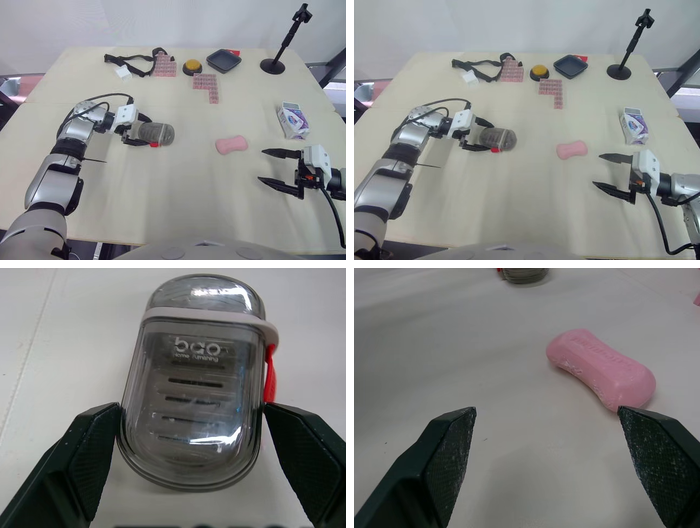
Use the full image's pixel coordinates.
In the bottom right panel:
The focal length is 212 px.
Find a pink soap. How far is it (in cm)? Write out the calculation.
Location: (600, 367)
Edges: (560, 334), (646, 403)
Size in pixels = √((646 − 560)² + (403 − 334)²) = 110 px
Real size ≈ 8.5 cm
Distance from the camera = focal length × real size ÷ size in pixels = 212 × 8.5 ÷ 110 = 16.4 cm
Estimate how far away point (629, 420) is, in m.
0.094
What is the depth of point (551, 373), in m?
0.184
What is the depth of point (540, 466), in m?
0.123
